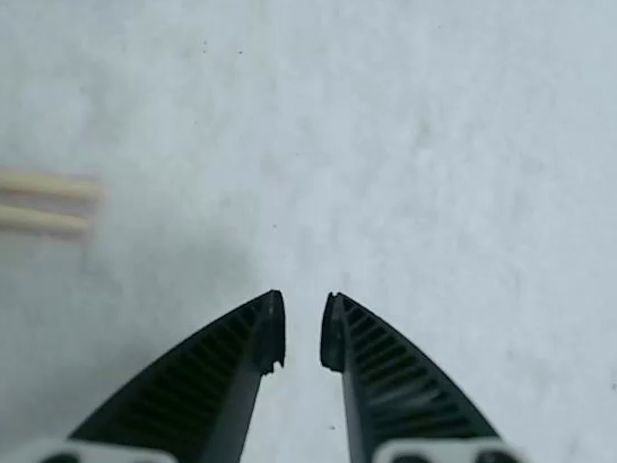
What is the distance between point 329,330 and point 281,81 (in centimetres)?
8.5

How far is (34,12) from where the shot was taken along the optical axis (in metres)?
0.140

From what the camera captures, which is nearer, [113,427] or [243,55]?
[113,427]

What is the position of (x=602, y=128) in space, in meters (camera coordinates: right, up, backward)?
(0.119, 0.042, -0.206)

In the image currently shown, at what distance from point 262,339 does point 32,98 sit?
8.9 centimetres

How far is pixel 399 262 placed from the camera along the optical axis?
164 mm

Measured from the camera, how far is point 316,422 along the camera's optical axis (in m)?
0.145

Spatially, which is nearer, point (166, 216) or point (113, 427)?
point (113, 427)

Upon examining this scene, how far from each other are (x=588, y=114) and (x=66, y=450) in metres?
0.212

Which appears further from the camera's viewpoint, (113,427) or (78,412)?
(78,412)

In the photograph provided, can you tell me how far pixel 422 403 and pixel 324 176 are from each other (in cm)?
8.6

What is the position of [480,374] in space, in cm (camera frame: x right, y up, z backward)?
(5.6, -4.6, -16.6)

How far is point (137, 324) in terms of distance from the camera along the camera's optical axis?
0.134 m

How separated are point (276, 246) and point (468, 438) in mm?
81

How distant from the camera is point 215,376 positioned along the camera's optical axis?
98mm

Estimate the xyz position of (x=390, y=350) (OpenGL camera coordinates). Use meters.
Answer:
(0.017, -0.025, -0.105)

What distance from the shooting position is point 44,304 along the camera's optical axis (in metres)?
0.128

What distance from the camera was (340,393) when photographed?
0.148 metres

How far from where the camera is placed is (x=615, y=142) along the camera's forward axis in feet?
0.679

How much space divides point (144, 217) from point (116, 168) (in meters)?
0.015

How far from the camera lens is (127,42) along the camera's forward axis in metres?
0.147
